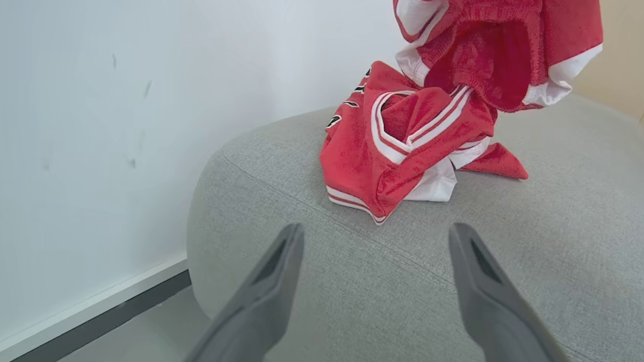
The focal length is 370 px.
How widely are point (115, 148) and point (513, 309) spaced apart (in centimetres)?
50.7

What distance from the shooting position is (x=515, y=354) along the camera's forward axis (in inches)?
2.58

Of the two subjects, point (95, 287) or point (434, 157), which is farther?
point (95, 287)

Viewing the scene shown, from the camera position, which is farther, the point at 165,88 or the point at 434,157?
the point at 165,88

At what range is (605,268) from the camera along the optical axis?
275mm

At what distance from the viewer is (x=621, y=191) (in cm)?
39.6

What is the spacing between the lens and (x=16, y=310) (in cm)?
44.8

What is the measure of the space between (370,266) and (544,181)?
0.786ft

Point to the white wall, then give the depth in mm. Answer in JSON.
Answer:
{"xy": [42, 86], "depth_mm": 405}

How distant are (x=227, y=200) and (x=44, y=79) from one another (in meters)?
0.216

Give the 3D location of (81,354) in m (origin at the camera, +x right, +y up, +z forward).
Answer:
(-0.331, -0.239, 0.510)

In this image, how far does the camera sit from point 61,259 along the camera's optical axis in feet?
1.552

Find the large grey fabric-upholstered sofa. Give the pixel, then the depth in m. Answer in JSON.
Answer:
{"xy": [418, 311], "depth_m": 0.284}

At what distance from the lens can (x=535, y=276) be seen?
0.272 m

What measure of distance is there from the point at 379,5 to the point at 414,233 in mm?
635

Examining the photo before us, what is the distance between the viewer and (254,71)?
608 mm

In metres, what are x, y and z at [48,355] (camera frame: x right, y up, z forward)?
(-0.357, -0.228, 0.485)

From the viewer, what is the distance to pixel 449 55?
13.17 inches

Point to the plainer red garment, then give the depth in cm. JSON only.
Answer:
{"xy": [501, 3], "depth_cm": 28.3}

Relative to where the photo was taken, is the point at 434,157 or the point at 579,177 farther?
the point at 579,177

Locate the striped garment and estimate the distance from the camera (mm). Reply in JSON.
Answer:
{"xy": [397, 155], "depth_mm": 292}
